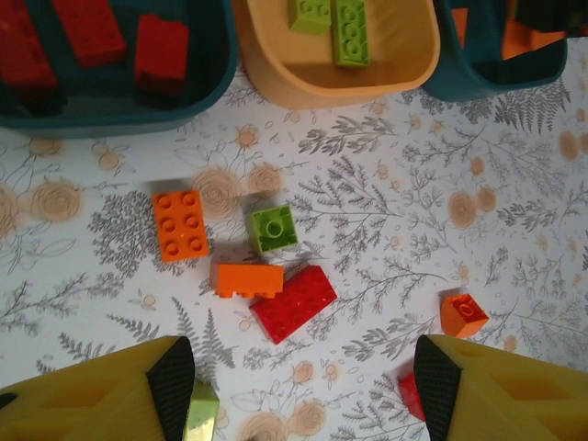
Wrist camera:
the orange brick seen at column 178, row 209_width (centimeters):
3.1
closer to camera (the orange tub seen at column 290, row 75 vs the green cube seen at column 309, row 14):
orange tub
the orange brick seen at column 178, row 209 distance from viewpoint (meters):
0.248
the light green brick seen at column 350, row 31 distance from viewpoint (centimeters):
32.8
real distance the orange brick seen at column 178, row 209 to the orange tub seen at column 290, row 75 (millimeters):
118
